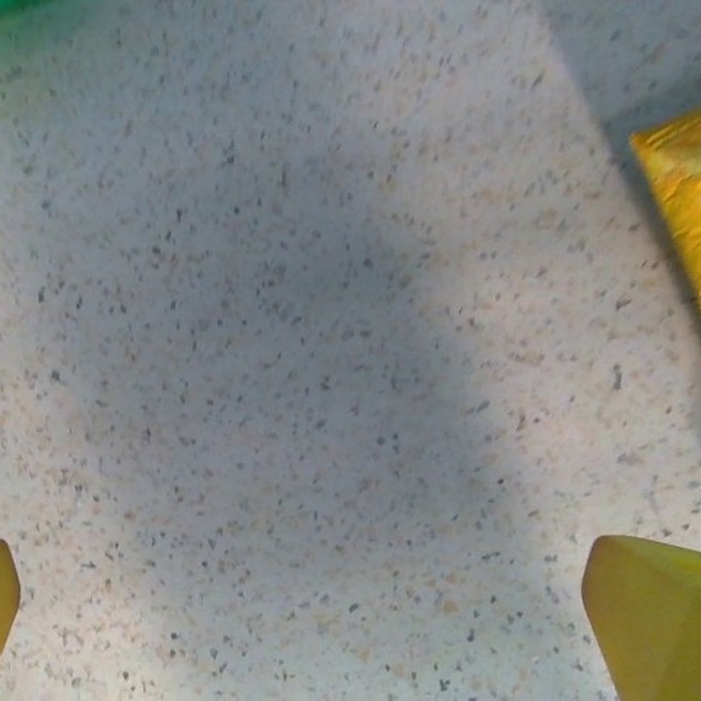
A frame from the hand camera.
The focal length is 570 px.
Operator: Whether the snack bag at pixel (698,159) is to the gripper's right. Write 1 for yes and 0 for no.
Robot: 1
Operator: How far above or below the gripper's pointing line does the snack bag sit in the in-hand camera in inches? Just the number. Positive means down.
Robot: -2.0
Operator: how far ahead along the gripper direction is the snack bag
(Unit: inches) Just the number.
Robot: 4.0
